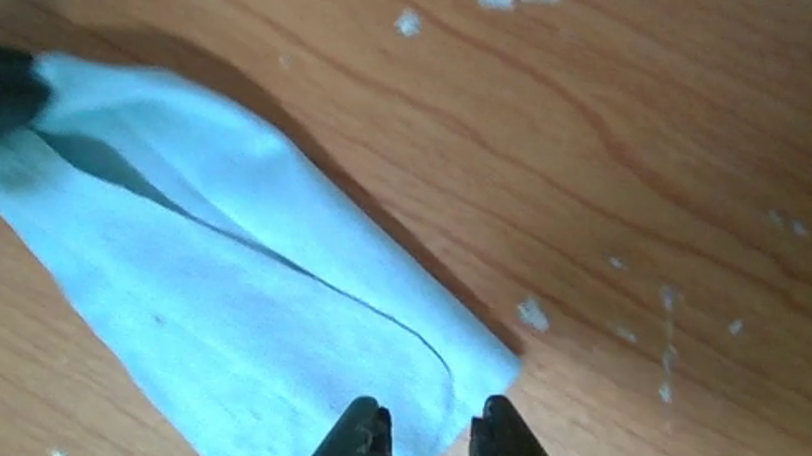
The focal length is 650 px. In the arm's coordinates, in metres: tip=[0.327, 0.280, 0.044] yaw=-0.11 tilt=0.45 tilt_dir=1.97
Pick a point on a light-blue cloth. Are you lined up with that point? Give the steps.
Light-blue cloth: pixel (254, 303)
Where the gripper would land: (467, 353)
Error right in the picture ≈ -0.045 m
Error up in the picture ≈ 0.007 m
Picture right, in the arm's axes = (cos(yaw), sin(yaw)) = (cos(-0.11), sin(-0.11)) = (0.994, -0.110)
Picture up, in the arm's axes = (-sin(yaw), cos(yaw)) = (0.110, 0.994)
Move = error right · picture right + error up · picture up = -0.045 · (0.994, -0.110) + 0.007 · (0.110, 0.994) = (-0.044, 0.012) m
Target = tip + move = (0.327, 0.280) + (-0.044, 0.012) = (0.283, 0.292) m
Length of the move = √((-0.044)² + 0.012²) = 0.046 m
Lined up (within 0.02 m)? 0.046 ≥ 0.02, so no
